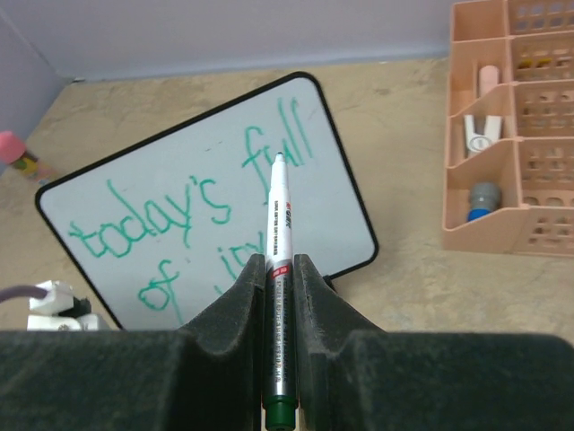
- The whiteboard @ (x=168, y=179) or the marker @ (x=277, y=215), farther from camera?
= whiteboard
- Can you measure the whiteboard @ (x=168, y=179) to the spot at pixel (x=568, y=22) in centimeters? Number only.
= 53.4
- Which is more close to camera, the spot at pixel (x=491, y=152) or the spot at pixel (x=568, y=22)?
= spot at pixel (x=491, y=152)
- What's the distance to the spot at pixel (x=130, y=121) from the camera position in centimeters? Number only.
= 72.1
